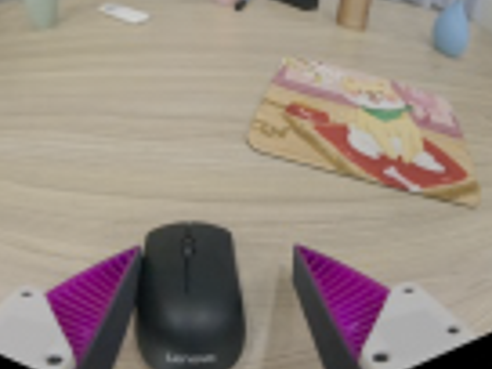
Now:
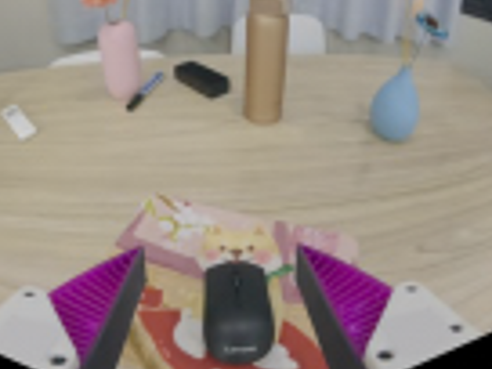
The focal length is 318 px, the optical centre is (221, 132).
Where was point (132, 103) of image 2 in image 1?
[239, 4]
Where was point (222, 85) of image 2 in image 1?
[313, 2]
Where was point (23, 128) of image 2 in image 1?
[132, 15]
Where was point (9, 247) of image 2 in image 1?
[153, 88]
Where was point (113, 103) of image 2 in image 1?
[218, 5]
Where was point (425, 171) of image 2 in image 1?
[477, 79]
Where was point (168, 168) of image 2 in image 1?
[291, 44]
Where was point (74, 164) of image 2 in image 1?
[201, 37]
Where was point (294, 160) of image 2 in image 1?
[387, 53]
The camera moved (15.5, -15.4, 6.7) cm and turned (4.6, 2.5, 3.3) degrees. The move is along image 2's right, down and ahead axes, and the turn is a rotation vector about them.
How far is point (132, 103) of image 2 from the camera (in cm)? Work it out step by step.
In image 1: (239, 4)
Lens distortion: too large to triangulate
Depth by eye ≈ 54.9 cm
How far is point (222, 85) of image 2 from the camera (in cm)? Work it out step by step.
In image 1: (313, 2)
Lens distortion: too large to triangulate
Depth by eye ≈ 57.8 cm
